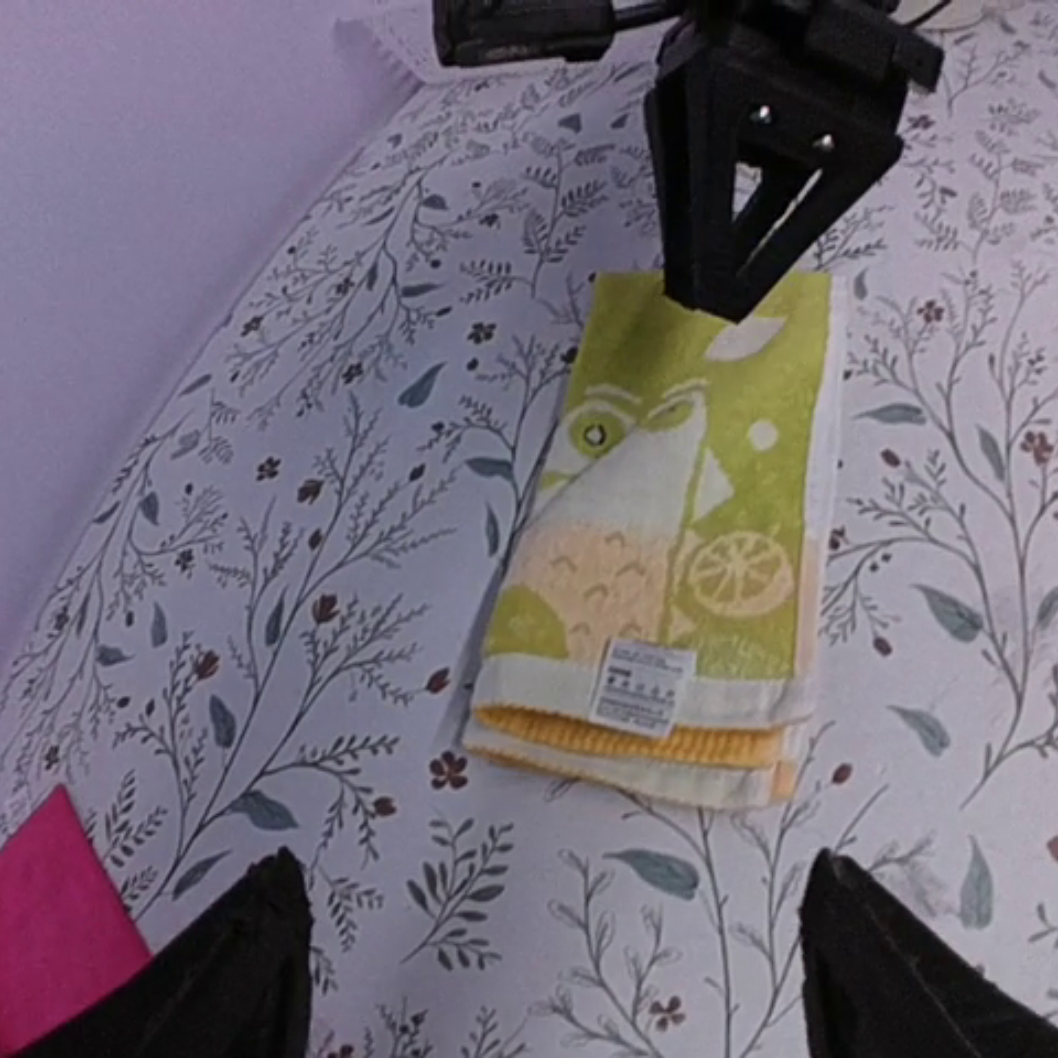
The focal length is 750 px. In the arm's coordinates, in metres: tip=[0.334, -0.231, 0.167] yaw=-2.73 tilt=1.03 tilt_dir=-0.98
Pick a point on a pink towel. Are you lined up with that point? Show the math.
Pink towel: pixel (14, 957)
Spot straight below the gripper: (696, 918)
Error right in the image: about -0.352 m
Error up in the image: about -0.056 m
Image right, in the arm's axes = (cos(yaw), sin(yaw)) = (cos(-2.73), sin(-2.73)) = (-0.916, -0.400)
Image up, in the arm's axes = (-sin(yaw), cos(yaw)) = (0.400, -0.916)
Move = error right * image right + error up * image up = -0.352 * (-0.916, -0.400) + (-0.056) * (0.400, -0.916) = (0.300, 0.192) m
New position = tip + move = (0.334, -0.231) + (0.300, 0.192) = (0.634, -0.039) m
Length of the move = sqrt(0.300^2 + 0.192^2) = 0.356 m
Lined up (within 0.02 m)? 0.356 >= 0.02, so no
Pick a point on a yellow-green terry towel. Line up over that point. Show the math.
Yellow-green terry towel: pixel (651, 633)
Spot straight below the gripper: (696, 918)
Error right in the image: about -0.009 m
Error up in the image: about 0.102 m
Image right, in the arm's axes = (cos(yaw), sin(yaw)) = (cos(-2.73), sin(-2.73)) = (-0.916, -0.400)
Image up, in the arm's axes = (-sin(yaw), cos(yaw)) = (0.400, -0.916)
Move = error right * image right + error up * image up = -0.009 * (-0.916, -0.400) + 0.102 * (0.400, -0.916) = (0.049, -0.090) m
New position = tip + move = (0.334, -0.231) + (0.049, -0.090) = (0.383, -0.321) m
Length of the move = sqrt(0.049^2 + (-0.090)^2) = 0.102 m
Lined up before the move (within 0.02 m)? 0.102 >= 0.02, so no
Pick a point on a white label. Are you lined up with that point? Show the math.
White label: pixel (644, 677)
Spot straight below the gripper: (696, 918)
Error right in the image: about -0.011 m
Error up in the image: about 0.083 m
Image right, in the arm's axes = (cos(yaw), sin(yaw)) = (cos(-2.73), sin(-2.73)) = (-0.916, -0.400)
Image up, in the arm's axes = (-sin(yaw), cos(yaw)) = (0.400, -0.916)
Move = error right * image right + error up * image up = -0.011 * (-0.916, -0.400) + 0.083 * (0.400, -0.916) = (0.043, -0.072) m
New position = tip + move = (0.334, -0.231) + (0.043, -0.072) = (0.377, -0.303) m
Length of the move = sqrt(0.043^2 + (-0.072)^2) = 0.084 m
Lined up (within 0.02 m)? 0.084 >= 0.02, so no
